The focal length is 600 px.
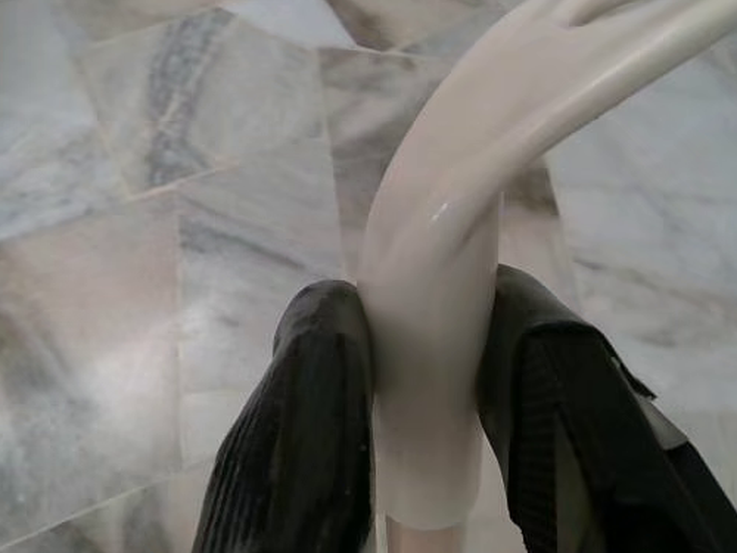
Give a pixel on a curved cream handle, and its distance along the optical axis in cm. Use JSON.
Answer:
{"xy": [509, 154], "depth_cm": 6.9}

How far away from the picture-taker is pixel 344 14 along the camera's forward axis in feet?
2.85

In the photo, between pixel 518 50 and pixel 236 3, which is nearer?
pixel 518 50

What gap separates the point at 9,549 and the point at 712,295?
0.96 m

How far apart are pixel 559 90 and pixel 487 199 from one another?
15 millimetres

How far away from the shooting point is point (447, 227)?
74mm

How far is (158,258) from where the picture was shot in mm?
703

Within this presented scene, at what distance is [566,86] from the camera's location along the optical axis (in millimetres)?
66

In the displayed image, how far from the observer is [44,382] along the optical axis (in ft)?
2.10

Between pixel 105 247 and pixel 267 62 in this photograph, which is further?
pixel 267 62

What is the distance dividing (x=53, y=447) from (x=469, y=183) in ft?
2.25

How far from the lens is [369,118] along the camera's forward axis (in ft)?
2.72

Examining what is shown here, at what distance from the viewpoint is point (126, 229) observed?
70.6 centimetres

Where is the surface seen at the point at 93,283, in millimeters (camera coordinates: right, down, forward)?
(-326, 8, 680)

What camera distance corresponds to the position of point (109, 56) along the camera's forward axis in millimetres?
780

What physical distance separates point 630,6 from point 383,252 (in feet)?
0.13

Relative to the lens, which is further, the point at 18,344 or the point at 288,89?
the point at 288,89

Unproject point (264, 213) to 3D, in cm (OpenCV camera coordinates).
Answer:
(-13.3, -8.2, 75.0)
